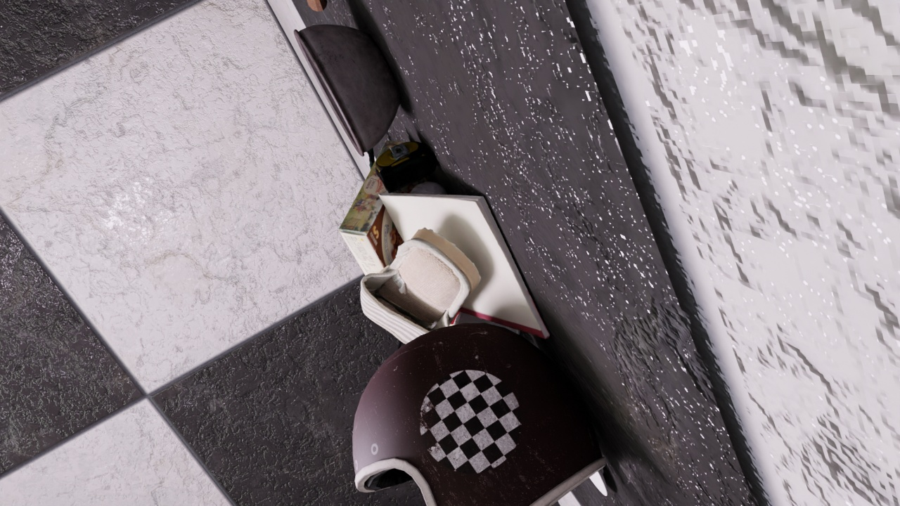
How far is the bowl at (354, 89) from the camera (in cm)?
68.5
